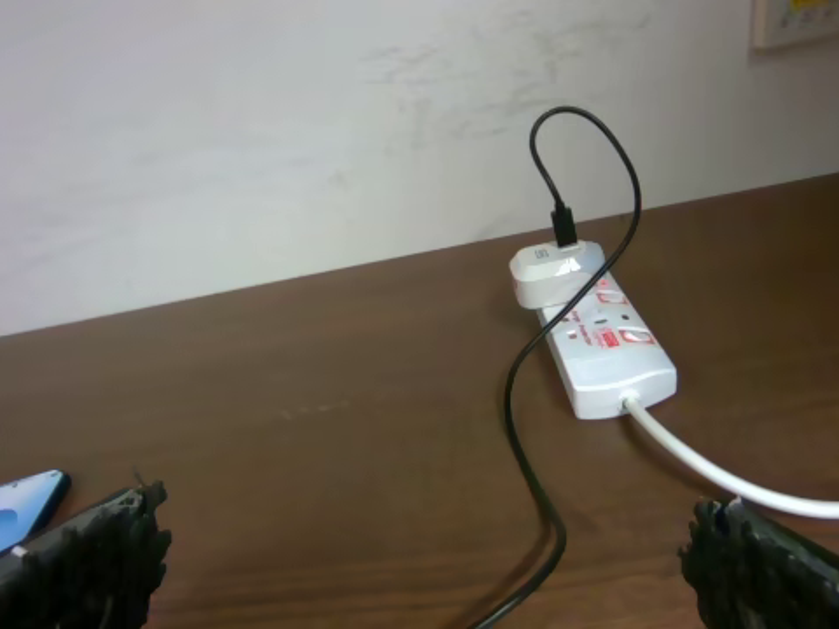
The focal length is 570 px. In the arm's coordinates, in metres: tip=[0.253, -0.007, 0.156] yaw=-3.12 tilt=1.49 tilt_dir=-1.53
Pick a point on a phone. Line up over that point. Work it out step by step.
Phone: at (7, 509)
Where the gripper would land: below the picture
Gap right in the picture ≈ -0.325 m
Gap up in the picture ≈ 0.197 m
Picture right, in the arm's axes = (cos(yaw), sin(yaw)) = (cos(-3.12), sin(-3.12)) = (-1.000, -0.022)
Picture up, in the arm's axes = (-sin(yaw), cos(yaw)) = (0.022, -1.000)
Move = gap right · picture right + gap up · picture up = -0.325 · (-1.000, -0.022) + 0.197 · (0.022, -1.000) = (0.329, -0.190) m
Goal = tip + move = (0.253, -0.007) + (0.329, -0.190) = (0.582, -0.197) m
Distance to move = √(0.329² + (-0.190)²) = 0.380 m
Lined up already (within 0.02 m)? 0.380 ≥ 0.02, so no
